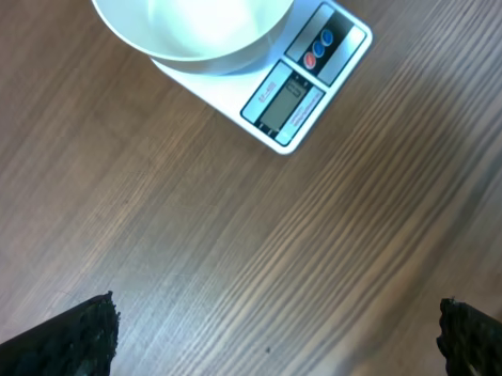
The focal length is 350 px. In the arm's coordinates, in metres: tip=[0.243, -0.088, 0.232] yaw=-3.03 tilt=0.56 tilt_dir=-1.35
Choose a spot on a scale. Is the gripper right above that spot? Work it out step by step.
Scale: at (275, 95)
Going straight down, the gripper lands at: (301, 253)
Offset right in the picture ≈ -0.025 m
Offset up in the picture ≈ 0.149 m
Picture right, in the arm's axes = (cos(yaw), sin(yaw)) = (cos(-3.03), sin(-3.03)) = (-0.994, -0.111)
Picture up, in the arm's axes = (-sin(yaw), cos(yaw)) = (0.111, -0.994)
Move = offset right · picture right + offset up · picture up = -0.025 · (-0.994, -0.111) + 0.149 · (0.111, -0.994) = (0.041, -0.145) m
Goal = tip + move = (0.243, -0.088) + (0.041, -0.145) = (0.284, -0.233) m
Distance to move = √(0.041² + (-0.145)²) = 0.151 m
Lined up (within 0.02 m)? 0.151 ≥ 0.02, so no
